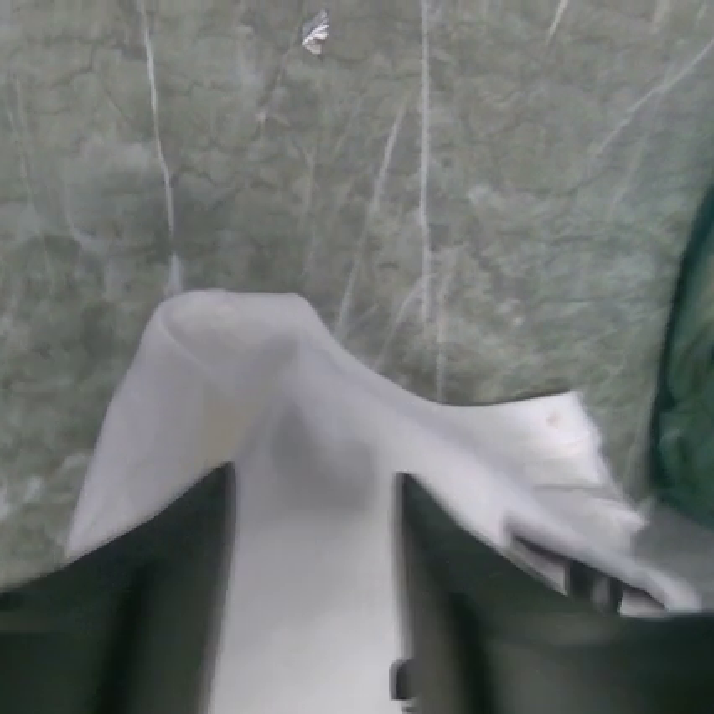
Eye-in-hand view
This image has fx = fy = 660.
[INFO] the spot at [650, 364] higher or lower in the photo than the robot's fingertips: higher
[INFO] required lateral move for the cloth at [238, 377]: left
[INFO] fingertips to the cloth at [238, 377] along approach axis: 6 cm
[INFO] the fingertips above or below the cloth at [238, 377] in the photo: below
